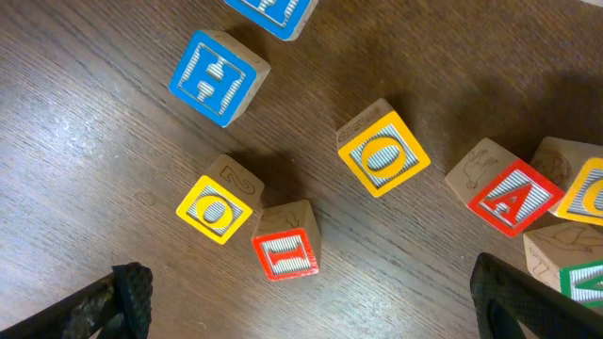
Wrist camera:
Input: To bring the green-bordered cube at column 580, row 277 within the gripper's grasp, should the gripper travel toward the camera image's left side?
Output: no
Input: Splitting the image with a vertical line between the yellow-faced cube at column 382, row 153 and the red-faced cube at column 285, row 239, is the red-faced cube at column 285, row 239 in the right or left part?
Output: left
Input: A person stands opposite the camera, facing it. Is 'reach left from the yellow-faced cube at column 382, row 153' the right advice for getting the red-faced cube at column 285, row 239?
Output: no
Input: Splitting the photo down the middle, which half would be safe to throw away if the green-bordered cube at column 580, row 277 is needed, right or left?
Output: left
